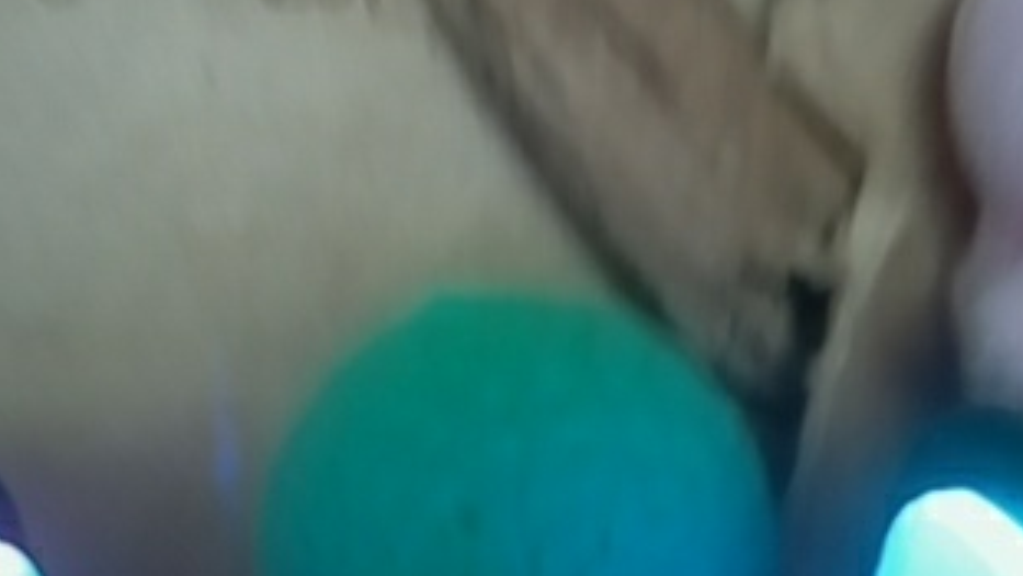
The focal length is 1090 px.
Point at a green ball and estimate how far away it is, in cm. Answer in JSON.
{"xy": [518, 528], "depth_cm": 7.1}
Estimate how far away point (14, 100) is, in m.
0.100
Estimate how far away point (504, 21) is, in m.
0.089
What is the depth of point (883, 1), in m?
0.098
